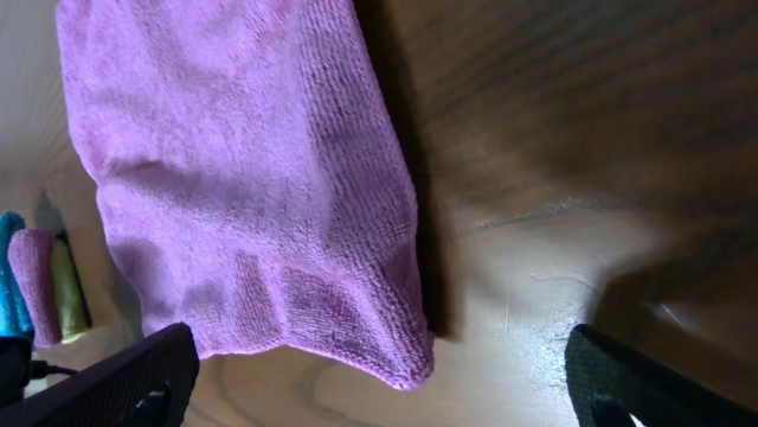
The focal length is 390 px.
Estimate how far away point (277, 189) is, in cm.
14.9
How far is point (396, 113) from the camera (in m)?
0.125
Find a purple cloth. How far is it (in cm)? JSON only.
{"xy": [232, 134], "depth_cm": 18.0}
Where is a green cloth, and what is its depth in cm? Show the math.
Position in the image: (69, 303)
Opposite edges: (59, 239), (76, 340)
Apparent size = √((76 − 59)² + (340 − 239)²) = 102 px
Real size ≈ 11.7 cm
Depth = focal length × real size / apparent size = 390 × 11.7 / 102 = 44.7 cm
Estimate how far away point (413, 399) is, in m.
0.145
